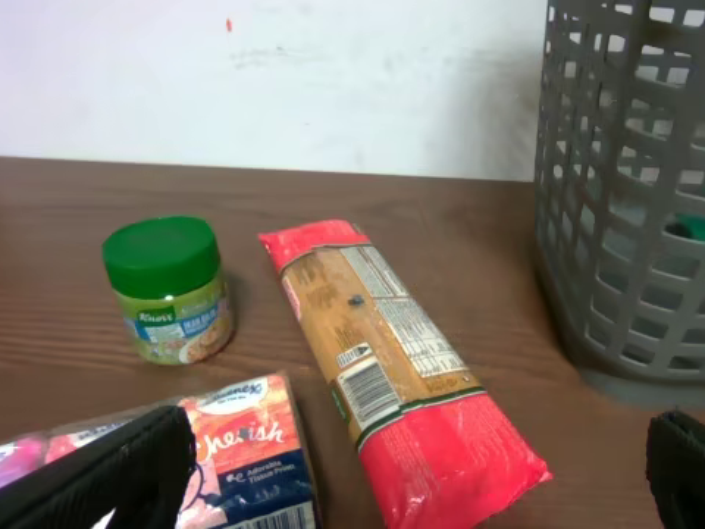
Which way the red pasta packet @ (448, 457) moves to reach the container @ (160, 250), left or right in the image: left.
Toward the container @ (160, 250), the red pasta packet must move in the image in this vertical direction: up.
